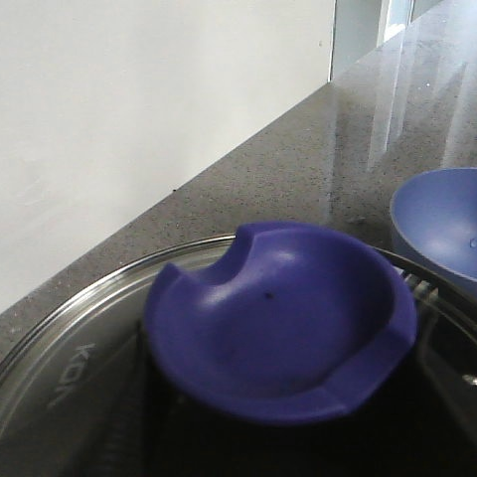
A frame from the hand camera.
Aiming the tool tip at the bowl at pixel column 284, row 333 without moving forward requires 0.2cm to the right and 0.8cm up.
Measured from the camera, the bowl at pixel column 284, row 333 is 11.3cm away.
